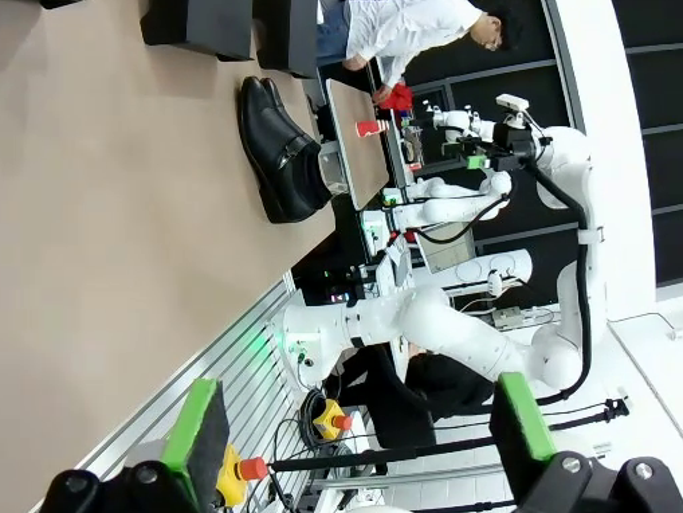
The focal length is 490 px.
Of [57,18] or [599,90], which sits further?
[599,90]

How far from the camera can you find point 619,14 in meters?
3.33

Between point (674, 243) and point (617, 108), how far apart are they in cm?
137.3

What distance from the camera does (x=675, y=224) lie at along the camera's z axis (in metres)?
3.70

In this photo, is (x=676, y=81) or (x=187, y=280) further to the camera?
(x=676, y=81)

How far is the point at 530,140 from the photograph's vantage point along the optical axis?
903 millimetres

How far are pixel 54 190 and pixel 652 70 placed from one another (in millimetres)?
4483

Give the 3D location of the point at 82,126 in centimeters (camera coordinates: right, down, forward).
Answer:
(-26.1, -12.9, 43.1)

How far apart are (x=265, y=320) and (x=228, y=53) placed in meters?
0.60

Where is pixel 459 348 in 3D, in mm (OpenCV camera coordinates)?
(253, 198, 1013)

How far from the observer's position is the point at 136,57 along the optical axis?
53.1 cm

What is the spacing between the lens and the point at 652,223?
3752 millimetres

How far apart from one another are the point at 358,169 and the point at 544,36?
2752 millimetres

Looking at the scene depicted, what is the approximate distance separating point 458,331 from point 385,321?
6.54 inches

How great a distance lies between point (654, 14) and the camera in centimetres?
323.9

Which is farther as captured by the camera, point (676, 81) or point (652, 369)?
point (676, 81)

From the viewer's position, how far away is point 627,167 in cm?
363.6

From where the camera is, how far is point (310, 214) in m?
0.86

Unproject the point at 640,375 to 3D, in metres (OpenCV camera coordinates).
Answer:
(2.220, 0.895, 3.079)

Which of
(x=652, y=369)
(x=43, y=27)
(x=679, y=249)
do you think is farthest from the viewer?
(x=679, y=249)

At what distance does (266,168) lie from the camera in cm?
81.6

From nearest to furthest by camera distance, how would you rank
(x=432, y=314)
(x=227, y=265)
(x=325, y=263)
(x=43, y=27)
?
1. (x=43, y=27)
2. (x=227, y=265)
3. (x=432, y=314)
4. (x=325, y=263)

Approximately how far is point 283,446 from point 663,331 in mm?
3752
